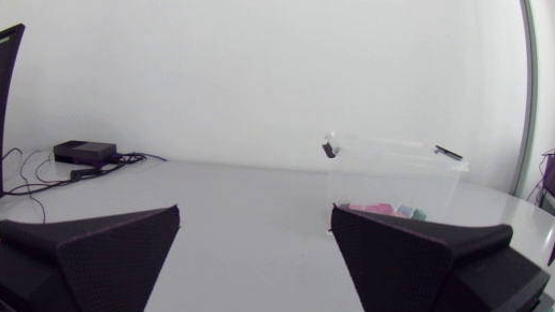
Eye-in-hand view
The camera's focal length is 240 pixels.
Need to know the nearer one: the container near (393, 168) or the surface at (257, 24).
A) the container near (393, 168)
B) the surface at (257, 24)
A

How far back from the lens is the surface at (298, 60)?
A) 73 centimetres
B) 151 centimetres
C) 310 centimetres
A

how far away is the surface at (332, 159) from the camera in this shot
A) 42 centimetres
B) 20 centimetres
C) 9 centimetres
A

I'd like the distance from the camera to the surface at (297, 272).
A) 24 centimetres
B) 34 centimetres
B

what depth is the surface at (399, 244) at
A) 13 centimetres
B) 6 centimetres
B

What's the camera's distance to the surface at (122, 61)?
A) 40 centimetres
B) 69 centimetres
B

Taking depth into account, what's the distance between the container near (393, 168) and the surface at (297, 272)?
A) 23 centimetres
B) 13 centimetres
A

